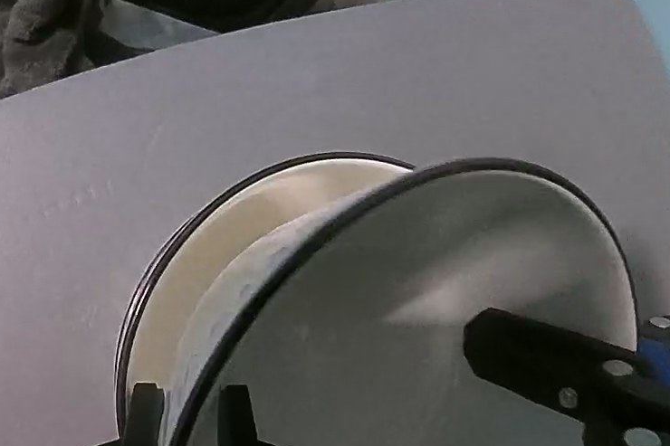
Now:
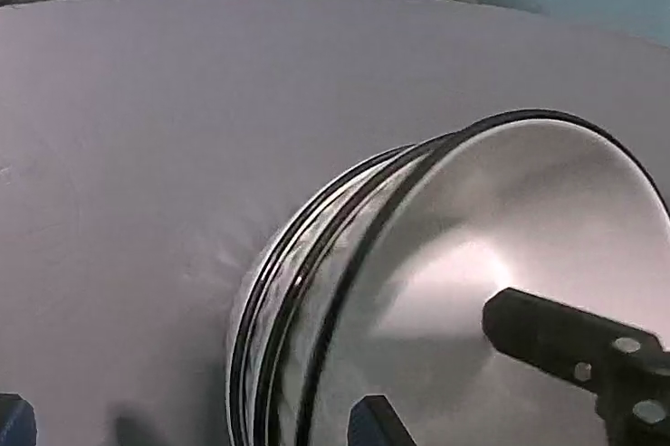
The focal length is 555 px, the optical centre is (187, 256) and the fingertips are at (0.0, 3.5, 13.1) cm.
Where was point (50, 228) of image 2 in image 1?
out of view
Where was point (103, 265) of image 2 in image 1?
[26, 342]
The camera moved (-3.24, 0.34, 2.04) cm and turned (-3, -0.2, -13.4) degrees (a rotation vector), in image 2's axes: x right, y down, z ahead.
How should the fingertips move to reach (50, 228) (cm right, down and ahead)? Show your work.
In image 1: out of view, so can't triangulate
Depth ≈ 15.6 cm
Right of the camera = (x - centre x) · depth / focal length = (50 - 187) · 15.6 / 555 = -3.9 cm
Down from the camera = (y - centre y) · depth / focal length = (228 - 256) · 15.6 / 555 = -0.8 cm
From the fingertips = (right, down, depth) - fingertips = (-3.9, -0.8, 15.6) - (0.0, 3.5, 13.1) = (-3.9, -4.3, 2.5) cm
Is that point where the fingertips would close? no
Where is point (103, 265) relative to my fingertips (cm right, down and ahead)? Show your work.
In image 1: (26, 342)
Lens distortion: too large to triangulate
Depth ≈ 15.9 cm
Right of the camera = (x - centre x) · depth / focal length = (103 - 187) · 15.9 / 555 = -2.4 cm
Down from the camera = (y - centre y) · depth / focal length = (265 - 256) · 15.9 / 555 = 0.3 cm
From the fingertips = (right, down, depth) - fingertips = (-2.4, 0.3, 15.9) - (0.0, 3.5, 13.1) = (-2.4, -3.2, 2.8) cm
Is that point where the fingertips would close? no
